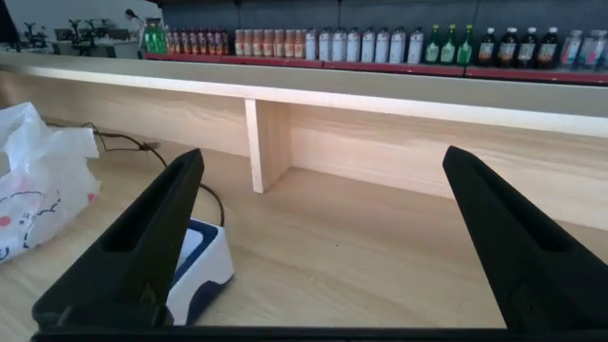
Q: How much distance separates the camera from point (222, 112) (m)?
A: It's 0.585 m away.
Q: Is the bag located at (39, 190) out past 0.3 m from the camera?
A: yes
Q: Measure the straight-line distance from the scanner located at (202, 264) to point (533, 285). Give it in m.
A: Roughly 0.270 m.
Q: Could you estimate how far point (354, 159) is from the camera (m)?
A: The camera is 0.488 m from point (354, 159).
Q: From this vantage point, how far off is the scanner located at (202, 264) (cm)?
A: It's roughly 29.1 cm from the lens.
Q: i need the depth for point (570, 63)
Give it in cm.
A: Estimated at 126.6 cm.
